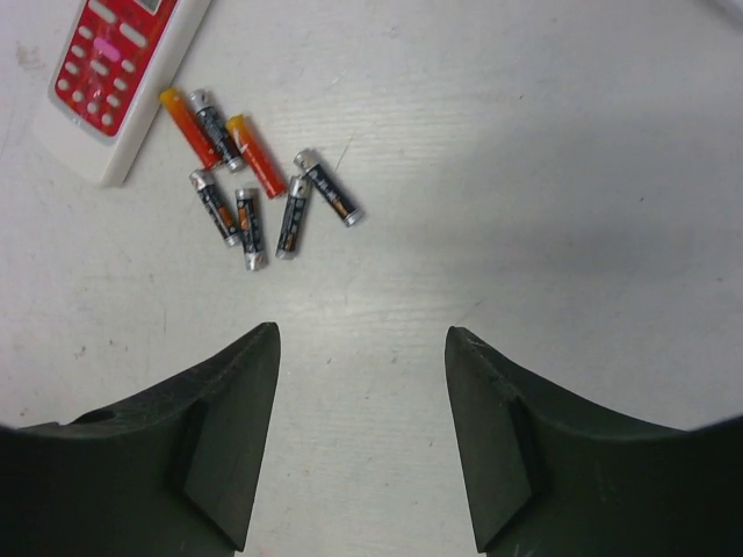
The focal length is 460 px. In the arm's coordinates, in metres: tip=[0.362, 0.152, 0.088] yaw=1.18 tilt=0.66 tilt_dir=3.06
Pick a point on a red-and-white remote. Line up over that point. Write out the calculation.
Red-and-white remote: pixel (112, 64)
Where the gripper would land: (402, 274)
Gap right in the image ≈ -0.141 m
Gap up in the image ≈ 0.101 m
Image right, in the arm's axes = (cos(yaw), sin(yaw)) = (cos(1.18), sin(1.18)) = (0.381, 0.925)
Image up, in the arm's axes = (-sin(yaw), cos(yaw)) = (-0.925, 0.381)
Move = gap right * image right + gap up * image up = -0.141 * (0.381, 0.925) + 0.101 * (-0.925, 0.381) = (-0.147, -0.092) m
New position = tip + move = (0.362, 0.152) + (-0.147, -0.092) = (0.215, 0.060) m
Length of the move = sqrt((-0.147)^2 + (-0.092)^2) = 0.173 m
Lined up already (within 0.02 m)? 0.173 >= 0.02, so no
